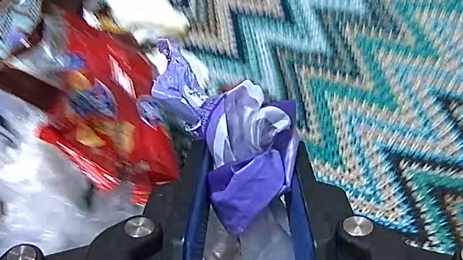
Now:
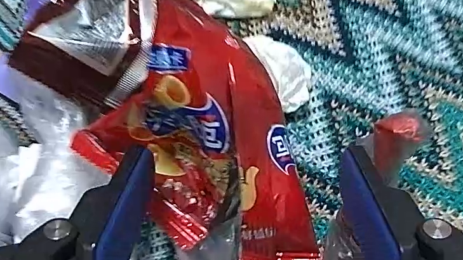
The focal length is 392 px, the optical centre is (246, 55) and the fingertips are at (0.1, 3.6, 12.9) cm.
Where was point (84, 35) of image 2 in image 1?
[48, 65]
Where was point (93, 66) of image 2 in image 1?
[51, 84]
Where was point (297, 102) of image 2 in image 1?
[194, 94]
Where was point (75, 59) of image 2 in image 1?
[39, 80]
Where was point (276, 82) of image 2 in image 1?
[180, 81]
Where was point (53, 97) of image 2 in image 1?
[29, 108]
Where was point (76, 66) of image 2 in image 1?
[41, 85]
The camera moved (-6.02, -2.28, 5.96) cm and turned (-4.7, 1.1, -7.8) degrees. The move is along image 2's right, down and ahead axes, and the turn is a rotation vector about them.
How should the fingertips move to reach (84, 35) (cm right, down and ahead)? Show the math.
Match in image 1: (48, 65)
Lens distortion: too large to triangulate
Depth ~ 15.5 cm
Right of the camera ~ -6.8 cm
Down from the camera ~ -0.9 cm
Offset = (right, down, depth) - fingertips = (-6.8, -0.9, 15.5) - (0.1, 3.6, 12.9) = (-6.9, -4.5, 2.6) cm
Is that point where the fingertips would close? no
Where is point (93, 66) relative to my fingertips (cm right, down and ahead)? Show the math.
Match in image 1: (51, 84)
Lens distortion: too large to triangulate
Depth ~ 15.0 cm
Right of the camera ~ -6.2 cm
Down from the camera ~ 0.5 cm
Offset = (right, down, depth) - fingertips = (-6.2, 0.5, 15.0) - (0.1, 3.6, 12.9) = (-6.3, -3.1, 2.1) cm
Is that point where the fingertips would close? no
